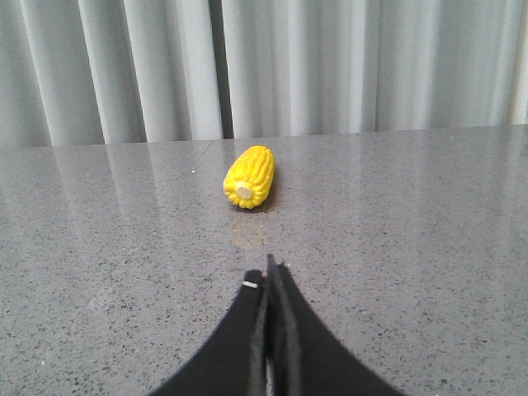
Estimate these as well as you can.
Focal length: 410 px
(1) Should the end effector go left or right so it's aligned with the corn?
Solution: Relative to the gripper, the corn is on the left.
